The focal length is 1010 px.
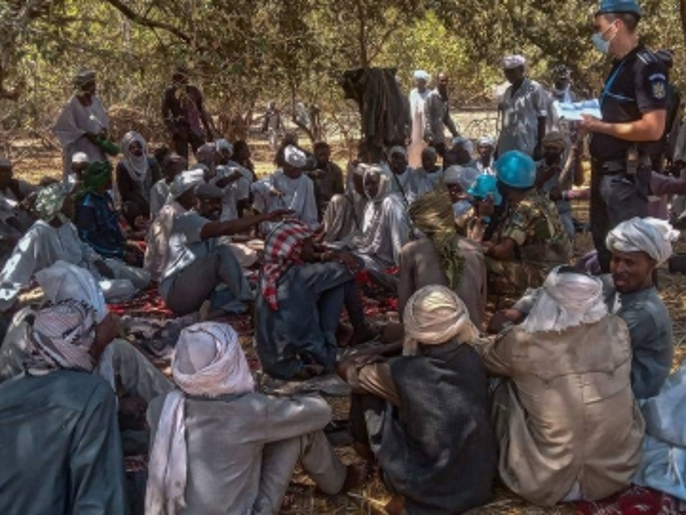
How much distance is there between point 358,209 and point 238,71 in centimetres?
213

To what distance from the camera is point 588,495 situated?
372 centimetres

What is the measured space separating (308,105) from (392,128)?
2787 mm

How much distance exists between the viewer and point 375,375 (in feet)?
12.5

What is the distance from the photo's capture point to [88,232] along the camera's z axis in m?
7.99

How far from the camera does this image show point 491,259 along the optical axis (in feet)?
19.8

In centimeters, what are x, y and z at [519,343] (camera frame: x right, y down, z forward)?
(64, 31, 368)

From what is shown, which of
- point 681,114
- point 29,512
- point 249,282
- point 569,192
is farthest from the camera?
point 681,114

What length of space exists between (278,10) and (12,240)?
3049mm

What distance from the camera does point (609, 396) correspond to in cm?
361

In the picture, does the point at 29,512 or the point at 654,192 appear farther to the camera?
the point at 654,192

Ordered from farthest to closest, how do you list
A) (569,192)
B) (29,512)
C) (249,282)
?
(569,192)
(249,282)
(29,512)

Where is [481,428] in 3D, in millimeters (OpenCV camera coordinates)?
(507, 625, 3689)

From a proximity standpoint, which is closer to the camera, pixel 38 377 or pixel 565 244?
pixel 38 377

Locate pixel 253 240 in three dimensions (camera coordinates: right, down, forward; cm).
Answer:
(-71, -14, 812)

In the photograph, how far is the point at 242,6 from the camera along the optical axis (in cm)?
684

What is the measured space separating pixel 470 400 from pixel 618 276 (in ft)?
3.15

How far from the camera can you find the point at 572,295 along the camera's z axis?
3.61m

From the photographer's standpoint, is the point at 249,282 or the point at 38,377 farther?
the point at 249,282

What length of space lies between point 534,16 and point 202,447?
660 cm

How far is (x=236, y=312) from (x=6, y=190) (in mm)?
3496

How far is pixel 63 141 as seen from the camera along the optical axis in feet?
31.5

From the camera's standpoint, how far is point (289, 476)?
3639 mm
